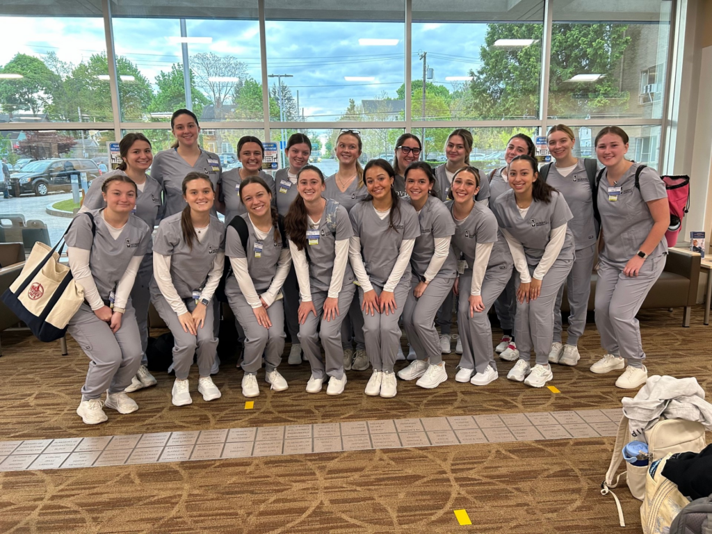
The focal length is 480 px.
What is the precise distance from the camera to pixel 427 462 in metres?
2.29

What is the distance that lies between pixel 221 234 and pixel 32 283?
106 centimetres

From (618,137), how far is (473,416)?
6.46 ft

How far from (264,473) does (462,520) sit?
0.92 metres

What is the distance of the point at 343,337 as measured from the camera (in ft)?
11.4

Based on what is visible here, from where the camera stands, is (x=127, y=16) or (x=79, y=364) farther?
(x=127, y=16)

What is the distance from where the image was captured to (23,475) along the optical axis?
2.28 m

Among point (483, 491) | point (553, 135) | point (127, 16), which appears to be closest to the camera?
point (483, 491)

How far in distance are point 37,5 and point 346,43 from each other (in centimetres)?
332

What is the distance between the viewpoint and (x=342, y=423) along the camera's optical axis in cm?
268

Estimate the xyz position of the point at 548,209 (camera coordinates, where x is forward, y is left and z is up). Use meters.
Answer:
(3.03, -1.22, 0.36)

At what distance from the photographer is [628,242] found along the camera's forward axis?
3.17 metres

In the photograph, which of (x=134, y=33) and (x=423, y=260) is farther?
(x=134, y=33)

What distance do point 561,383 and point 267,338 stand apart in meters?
1.96

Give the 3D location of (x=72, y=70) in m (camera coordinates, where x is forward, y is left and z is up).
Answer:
(5.19, 3.08, 2.13)

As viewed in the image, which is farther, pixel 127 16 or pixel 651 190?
pixel 127 16

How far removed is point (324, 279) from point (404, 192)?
0.88 meters

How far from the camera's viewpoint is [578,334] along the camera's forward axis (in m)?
3.52

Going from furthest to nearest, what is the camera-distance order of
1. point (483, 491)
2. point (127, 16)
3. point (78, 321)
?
point (127, 16) → point (78, 321) → point (483, 491)

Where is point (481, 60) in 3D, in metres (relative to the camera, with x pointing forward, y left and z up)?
(5.58, -1.47, 2.41)

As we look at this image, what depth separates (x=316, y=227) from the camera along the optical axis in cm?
300

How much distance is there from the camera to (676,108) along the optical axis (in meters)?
5.61

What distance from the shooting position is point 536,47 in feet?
18.4
